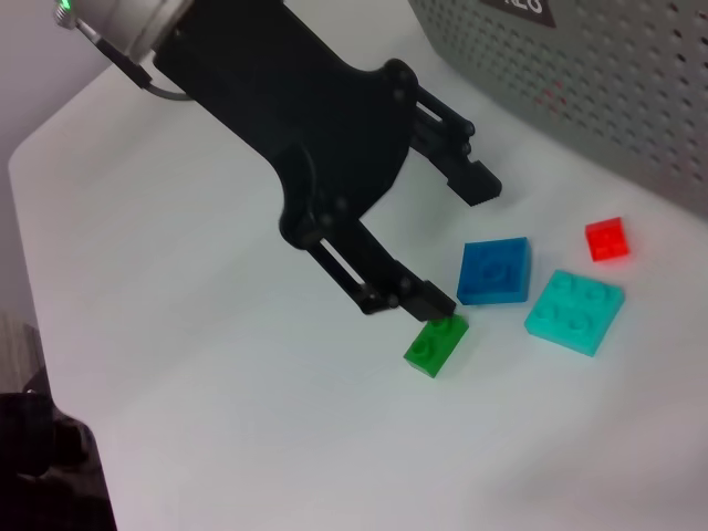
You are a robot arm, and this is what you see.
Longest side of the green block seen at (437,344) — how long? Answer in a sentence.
End to end, the green block seen at (437,344) spans about 3.2 cm.
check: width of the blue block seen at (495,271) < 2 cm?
no
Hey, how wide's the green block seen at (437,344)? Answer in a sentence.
Width-wise, the green block seen at (437,344) comes in at 1.7 cm.
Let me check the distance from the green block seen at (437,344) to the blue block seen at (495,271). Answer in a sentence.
As the crow flies, the green block seen at (437,344) to the blue block seen at (495,271) is 4.5 cm.
